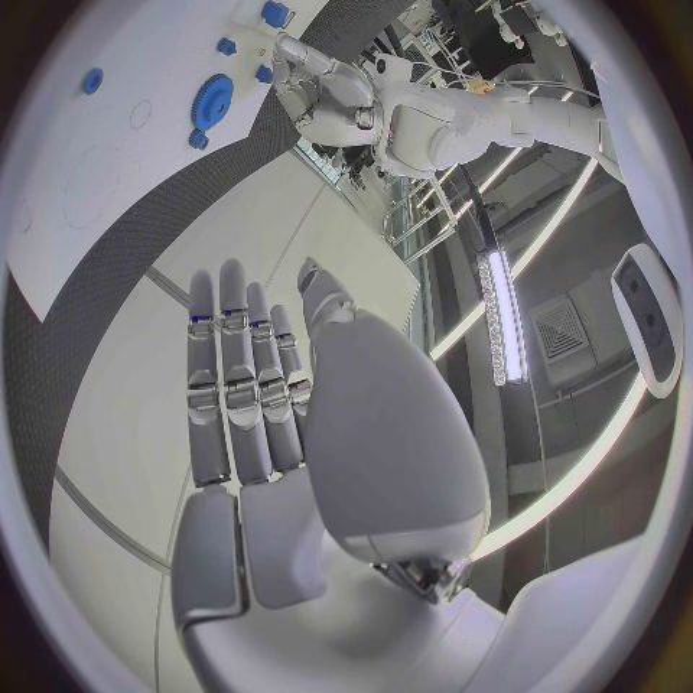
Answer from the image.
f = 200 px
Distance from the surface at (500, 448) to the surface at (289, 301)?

roughly 210.6 centimeters

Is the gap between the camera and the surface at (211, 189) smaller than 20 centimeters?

nope

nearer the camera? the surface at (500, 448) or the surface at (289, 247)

the surface at (289, 247)

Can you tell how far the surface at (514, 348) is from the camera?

roughly 44.6 centimeters

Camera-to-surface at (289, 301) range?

roughly 113.8 centimeters

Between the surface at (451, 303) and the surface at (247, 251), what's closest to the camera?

the surface at (247, 251)

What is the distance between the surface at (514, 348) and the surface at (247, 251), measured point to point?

roughly 128.9 centimeters

